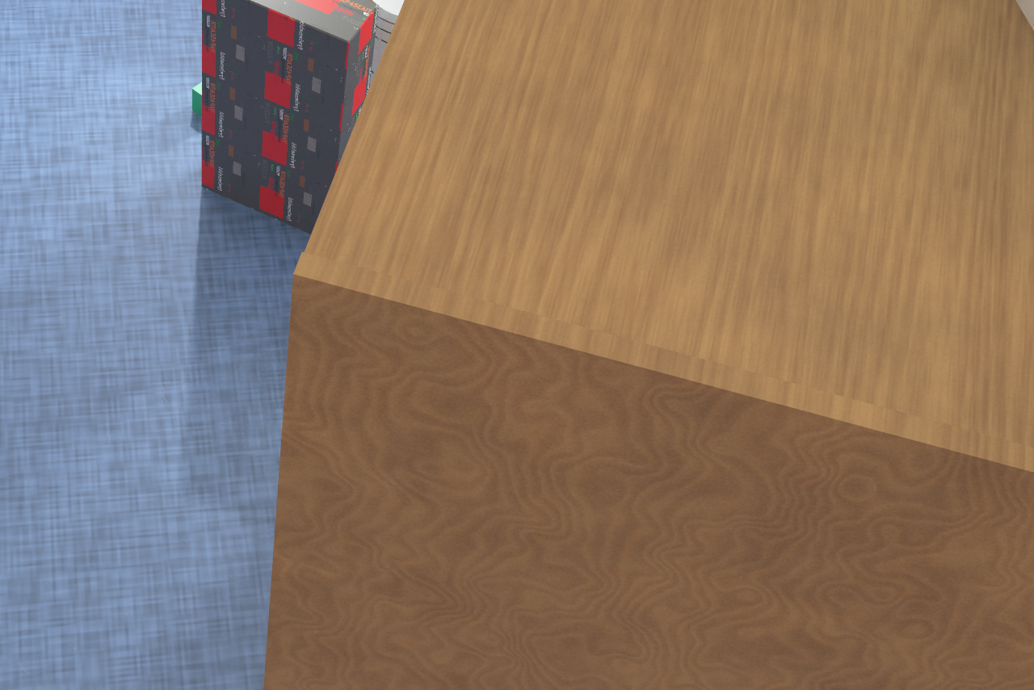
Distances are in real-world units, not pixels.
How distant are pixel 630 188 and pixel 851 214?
7.0 cm

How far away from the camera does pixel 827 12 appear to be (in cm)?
58.4

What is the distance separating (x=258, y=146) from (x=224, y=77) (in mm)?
55

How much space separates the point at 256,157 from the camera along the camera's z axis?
3.619 ft

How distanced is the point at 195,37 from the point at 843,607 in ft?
2.702

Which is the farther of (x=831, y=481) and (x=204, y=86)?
(x=204, y=86)

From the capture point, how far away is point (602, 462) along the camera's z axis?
0.518 meters

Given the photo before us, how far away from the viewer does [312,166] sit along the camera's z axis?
1.087 m

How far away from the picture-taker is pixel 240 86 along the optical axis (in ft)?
3.475

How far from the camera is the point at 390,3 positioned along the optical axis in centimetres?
112.5

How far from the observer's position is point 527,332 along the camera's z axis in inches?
18.89

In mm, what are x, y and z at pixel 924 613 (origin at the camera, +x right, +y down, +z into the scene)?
(131, 86, 544)

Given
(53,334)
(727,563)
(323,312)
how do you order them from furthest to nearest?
(53,334) → (727,563) → (323,312)

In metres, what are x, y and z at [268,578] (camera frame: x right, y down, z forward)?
(-0.144, 0.135, 0.980)

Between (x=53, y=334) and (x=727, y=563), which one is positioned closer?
(x=727, y=563)

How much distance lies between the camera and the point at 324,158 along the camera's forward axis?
3.531 feet

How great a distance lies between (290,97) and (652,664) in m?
0.548

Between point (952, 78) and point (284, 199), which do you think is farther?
point (284, 199)

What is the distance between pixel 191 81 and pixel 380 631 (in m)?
0.671

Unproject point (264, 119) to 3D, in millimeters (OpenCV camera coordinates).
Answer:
(-160, -143, 1072)

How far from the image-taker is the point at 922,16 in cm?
59.1

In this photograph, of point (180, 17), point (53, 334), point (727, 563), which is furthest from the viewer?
point (180, 17)

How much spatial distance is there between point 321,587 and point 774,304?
21.3 centimetres
